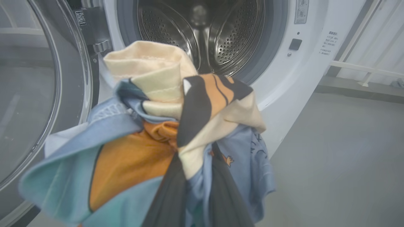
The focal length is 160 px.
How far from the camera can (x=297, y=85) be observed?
35.8 centimetres

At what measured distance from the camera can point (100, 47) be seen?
279 millimetres

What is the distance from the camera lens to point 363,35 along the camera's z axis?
103.0 cm

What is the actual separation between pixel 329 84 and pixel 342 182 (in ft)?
2.996

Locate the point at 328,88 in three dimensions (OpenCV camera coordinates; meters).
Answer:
(1.009, -0.167, 1.189)

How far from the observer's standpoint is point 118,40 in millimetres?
296

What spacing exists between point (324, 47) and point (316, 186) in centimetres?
51.2

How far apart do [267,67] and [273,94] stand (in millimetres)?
71

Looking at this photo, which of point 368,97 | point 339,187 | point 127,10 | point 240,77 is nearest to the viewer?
point 127,10

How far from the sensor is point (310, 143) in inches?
28.80

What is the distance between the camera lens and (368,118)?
0.967 m

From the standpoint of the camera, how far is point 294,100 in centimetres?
38.3

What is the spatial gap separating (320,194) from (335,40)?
522 mm

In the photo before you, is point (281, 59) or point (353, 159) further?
point (353, 159)

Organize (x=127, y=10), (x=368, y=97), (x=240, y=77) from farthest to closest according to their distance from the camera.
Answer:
(x=368, y=97) → (x=240, y=77) → (x=127, y=10)

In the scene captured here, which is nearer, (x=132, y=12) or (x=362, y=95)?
(x=132, y=12)

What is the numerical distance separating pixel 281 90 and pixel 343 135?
74.3 cm

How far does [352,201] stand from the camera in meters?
0.521

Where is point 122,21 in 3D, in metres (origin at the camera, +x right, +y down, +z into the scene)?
(-0.139, -0.158, 0.275)

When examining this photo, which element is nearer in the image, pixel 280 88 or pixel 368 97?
pixel 280 88

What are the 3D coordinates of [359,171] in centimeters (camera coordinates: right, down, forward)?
(67.9, 26.3, 62.7)

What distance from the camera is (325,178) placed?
586mm

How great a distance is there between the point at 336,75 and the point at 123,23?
1653 millimetres
